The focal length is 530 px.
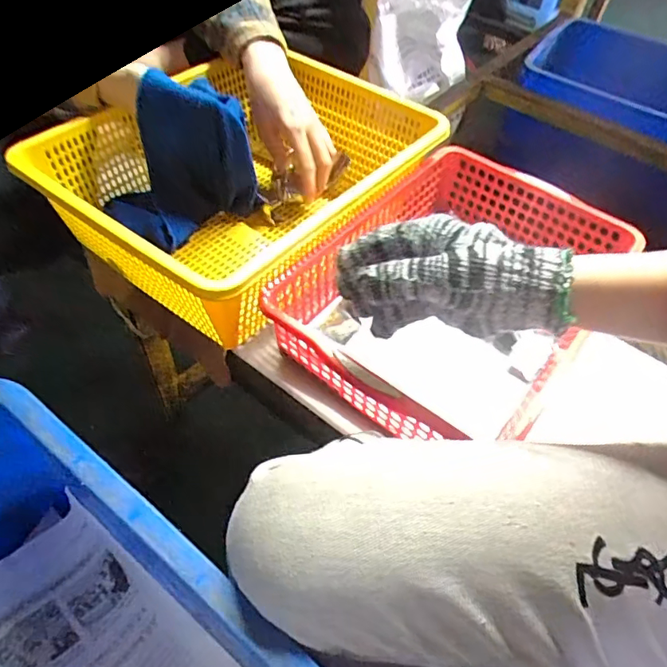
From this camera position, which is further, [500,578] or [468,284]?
[468,284]

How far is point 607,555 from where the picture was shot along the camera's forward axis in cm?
29.1

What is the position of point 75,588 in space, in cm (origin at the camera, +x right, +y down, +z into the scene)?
(-20.0, 19.8, 40.7)

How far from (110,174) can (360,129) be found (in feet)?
1.01

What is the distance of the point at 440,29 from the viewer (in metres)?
1.10

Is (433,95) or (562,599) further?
(433,95)

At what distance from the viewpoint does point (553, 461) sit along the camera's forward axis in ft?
1.09

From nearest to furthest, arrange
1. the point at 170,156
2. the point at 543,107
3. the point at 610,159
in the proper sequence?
the point at 170,156 → the point at 543,107 → the point at 610,159

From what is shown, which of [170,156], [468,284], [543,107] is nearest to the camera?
[468,284]

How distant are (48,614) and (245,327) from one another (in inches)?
11.18

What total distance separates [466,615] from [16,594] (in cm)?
33.7

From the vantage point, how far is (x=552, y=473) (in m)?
0.32

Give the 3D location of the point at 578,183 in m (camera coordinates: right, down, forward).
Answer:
(0.715, -0.436, 1.547)

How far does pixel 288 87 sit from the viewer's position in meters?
0.64

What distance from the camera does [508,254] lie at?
1.095ft

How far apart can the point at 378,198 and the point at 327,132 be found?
190 mm

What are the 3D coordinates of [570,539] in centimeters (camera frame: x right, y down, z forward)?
(13.1, 11.4, 29.1)

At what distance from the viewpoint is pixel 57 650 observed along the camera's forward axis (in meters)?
0.38

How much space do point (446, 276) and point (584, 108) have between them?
1.08 m

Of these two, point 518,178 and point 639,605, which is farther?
point 518,178

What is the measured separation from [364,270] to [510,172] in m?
0.37

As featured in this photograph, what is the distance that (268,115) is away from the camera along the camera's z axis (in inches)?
27.97

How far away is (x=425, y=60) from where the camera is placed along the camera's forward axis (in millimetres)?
1180
